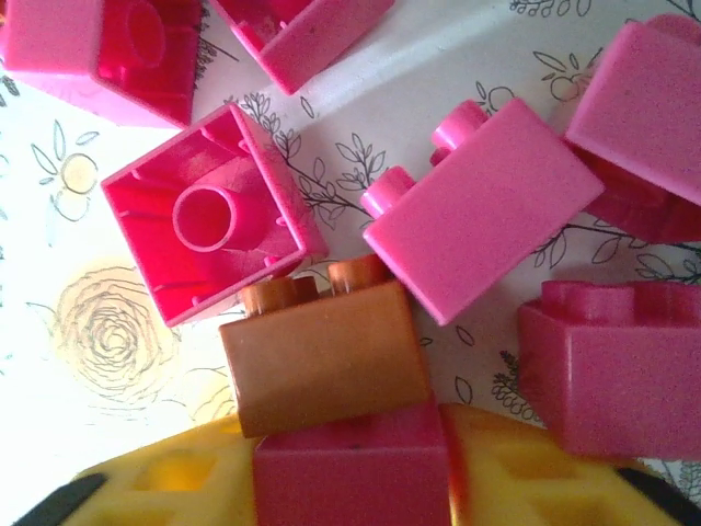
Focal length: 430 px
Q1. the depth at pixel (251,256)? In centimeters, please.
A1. 10 centimeters

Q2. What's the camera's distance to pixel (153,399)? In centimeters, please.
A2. 11 centimeters

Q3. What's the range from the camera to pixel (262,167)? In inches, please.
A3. 3 inches

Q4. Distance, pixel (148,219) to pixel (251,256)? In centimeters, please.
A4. 2 centimeters

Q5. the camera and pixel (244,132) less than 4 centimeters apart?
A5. nope

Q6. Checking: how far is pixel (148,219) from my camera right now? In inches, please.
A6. 3 inches

